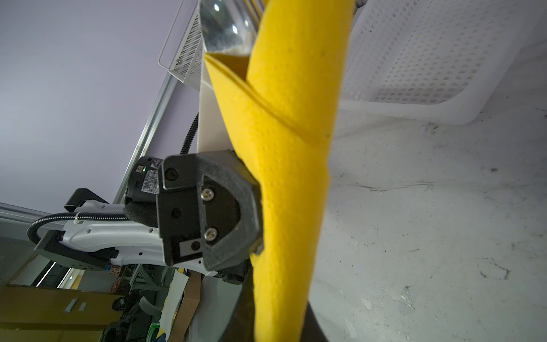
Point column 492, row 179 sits 9 inches from the camera.
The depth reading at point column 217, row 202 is 4 inches.
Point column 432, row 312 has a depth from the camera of 9 inches.
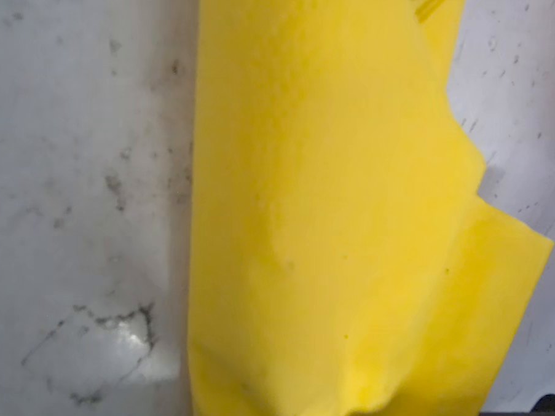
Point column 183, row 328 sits 3 inches from the camera.
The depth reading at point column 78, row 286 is 3 inches.
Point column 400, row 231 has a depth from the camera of 4 inches.
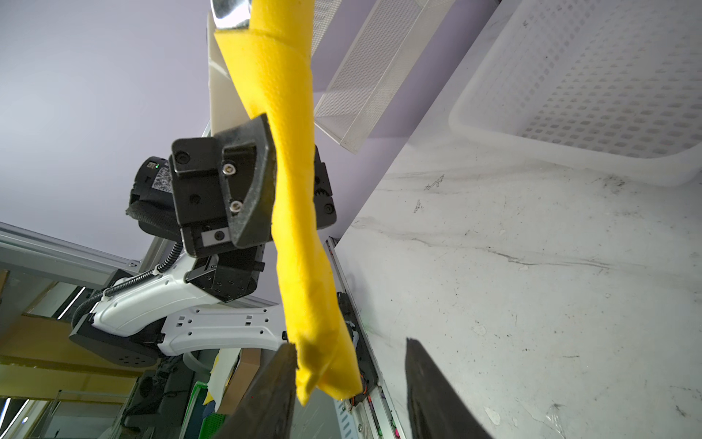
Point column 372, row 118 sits 19 inches from the camera.
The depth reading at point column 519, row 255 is 13 inches.
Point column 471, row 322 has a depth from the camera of 13 inches.
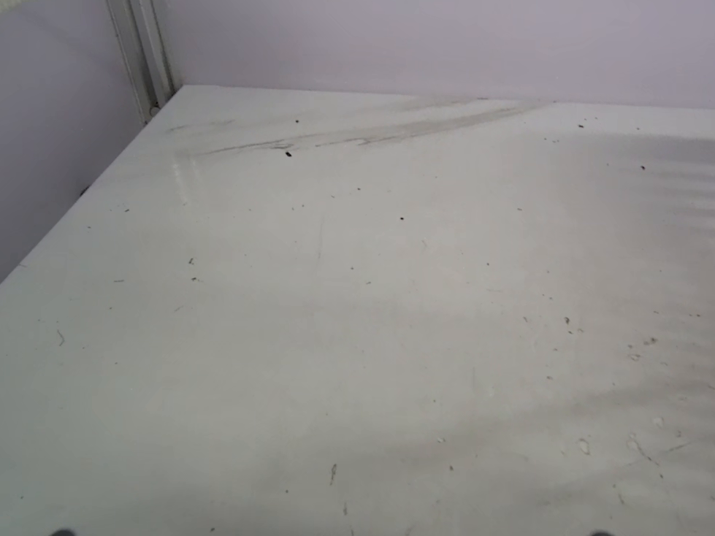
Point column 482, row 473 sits 7 inches from the camera.
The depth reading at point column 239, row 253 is 11 inches.
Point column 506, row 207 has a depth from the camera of 12 inches.
